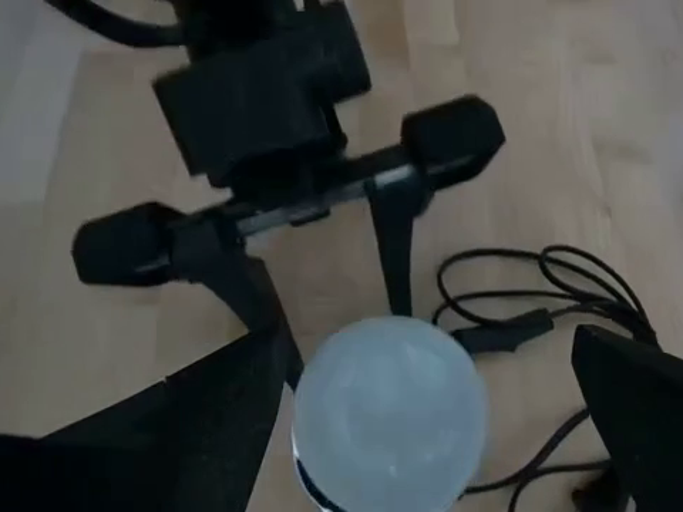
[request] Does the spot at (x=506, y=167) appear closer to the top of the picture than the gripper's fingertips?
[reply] Yes.
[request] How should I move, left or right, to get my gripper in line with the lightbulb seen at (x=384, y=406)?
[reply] For the lightbulb seen at (x=384, y=406), it's left.
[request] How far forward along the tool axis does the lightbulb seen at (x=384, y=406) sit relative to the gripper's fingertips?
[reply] About 1.1 cm, forward only.
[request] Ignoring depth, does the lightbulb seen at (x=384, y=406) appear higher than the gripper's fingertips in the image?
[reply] No.
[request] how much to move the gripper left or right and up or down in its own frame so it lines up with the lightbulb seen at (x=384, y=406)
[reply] You'd move 1.1 cm to the left and 2.8 cm down.
